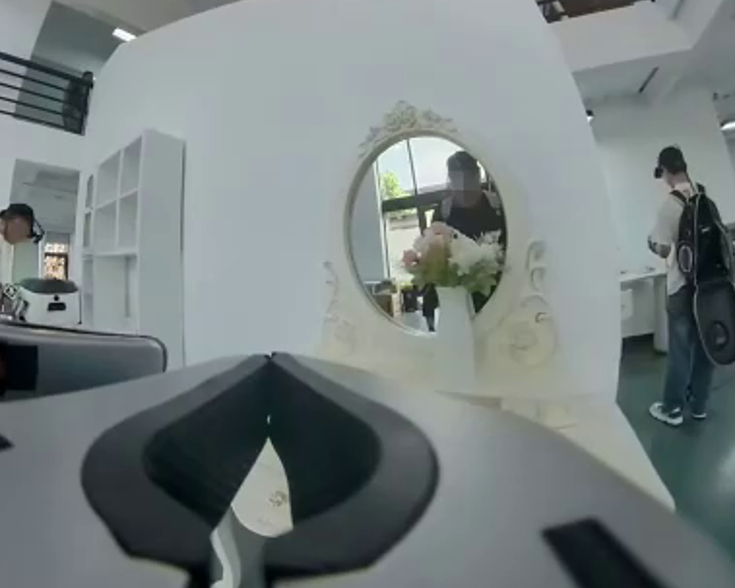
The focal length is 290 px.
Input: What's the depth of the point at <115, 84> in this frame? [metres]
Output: 1.532 metres
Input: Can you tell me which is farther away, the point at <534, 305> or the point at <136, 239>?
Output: the point at <136, 239>
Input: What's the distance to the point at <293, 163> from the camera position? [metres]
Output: 0.926 metres
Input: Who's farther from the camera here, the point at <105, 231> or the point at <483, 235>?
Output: the point at <105, 231>
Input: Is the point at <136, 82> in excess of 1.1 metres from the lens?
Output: yes
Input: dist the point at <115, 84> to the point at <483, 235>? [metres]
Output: 3.123 metres
